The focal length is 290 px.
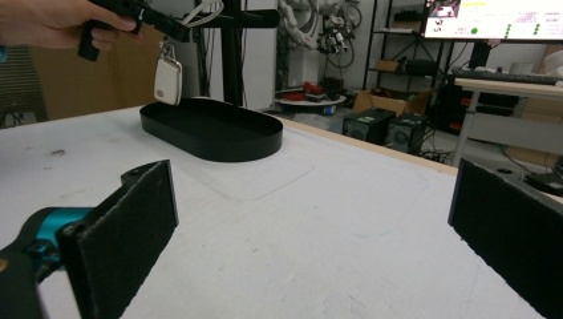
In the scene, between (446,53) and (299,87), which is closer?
(446,53)

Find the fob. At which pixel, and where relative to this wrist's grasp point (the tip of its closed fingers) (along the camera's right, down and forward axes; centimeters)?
[166, 80], offset (-17.5, -12.1, 30.6)

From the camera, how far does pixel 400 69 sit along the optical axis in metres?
2.93

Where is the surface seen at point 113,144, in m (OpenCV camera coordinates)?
(-0.263, -0.023, 0.451)

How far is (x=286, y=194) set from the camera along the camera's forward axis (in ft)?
1.07

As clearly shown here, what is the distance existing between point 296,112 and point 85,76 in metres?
1.98

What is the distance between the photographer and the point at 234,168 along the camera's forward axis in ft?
1.27

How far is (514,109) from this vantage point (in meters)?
1.98

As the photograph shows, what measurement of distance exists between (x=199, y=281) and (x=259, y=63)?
8.885 feet

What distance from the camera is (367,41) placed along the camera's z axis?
3.33m

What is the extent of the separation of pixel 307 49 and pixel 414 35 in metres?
1.06

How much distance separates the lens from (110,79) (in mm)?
1950

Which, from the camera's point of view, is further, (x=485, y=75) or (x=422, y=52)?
(x=422, y=52)

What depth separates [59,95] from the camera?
189.0 centimetres

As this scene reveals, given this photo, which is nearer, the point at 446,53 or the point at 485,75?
the point at 485,75

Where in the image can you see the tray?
(213, 129)

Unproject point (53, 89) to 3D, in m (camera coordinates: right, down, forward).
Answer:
(-1.484, -0.452, 1.867)

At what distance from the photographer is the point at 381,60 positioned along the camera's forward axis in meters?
3.09

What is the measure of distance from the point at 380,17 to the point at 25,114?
3448mm
